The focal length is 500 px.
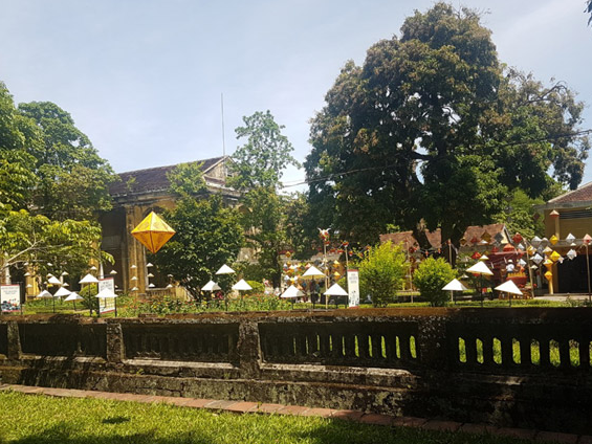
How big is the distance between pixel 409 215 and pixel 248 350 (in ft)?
64.6

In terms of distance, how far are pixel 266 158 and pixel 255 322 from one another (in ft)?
97.5

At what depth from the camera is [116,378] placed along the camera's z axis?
7.20 meters

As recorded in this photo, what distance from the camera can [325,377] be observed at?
5.61 m

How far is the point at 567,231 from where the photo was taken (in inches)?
1041

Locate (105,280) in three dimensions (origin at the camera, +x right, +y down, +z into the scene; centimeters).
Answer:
(-349, 107, 922)

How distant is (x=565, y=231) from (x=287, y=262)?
1521 cm

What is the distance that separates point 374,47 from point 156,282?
23.6 meters

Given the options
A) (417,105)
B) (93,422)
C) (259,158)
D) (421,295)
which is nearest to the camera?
(93,422)

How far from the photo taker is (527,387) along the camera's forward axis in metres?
4.41

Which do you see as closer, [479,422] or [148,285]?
[479,422]

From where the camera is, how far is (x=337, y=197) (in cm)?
2526

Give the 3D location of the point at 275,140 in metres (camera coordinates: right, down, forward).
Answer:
(-1.47, -5.79, 35.78)

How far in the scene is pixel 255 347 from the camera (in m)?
6.18

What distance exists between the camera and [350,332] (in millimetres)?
5607

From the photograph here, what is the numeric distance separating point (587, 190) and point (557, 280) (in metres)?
5.18

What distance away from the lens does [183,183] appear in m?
33.2

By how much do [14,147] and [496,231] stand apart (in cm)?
2920

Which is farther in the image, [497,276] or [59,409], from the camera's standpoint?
[497,276]

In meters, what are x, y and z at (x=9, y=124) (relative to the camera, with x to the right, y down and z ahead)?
(-13.99, -4.78, 25.11)

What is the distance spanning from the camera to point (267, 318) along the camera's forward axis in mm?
6162

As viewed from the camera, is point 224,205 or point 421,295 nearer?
point 421,295

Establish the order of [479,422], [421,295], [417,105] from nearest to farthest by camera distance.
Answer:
[479,422] < [421,295] < [417,105]
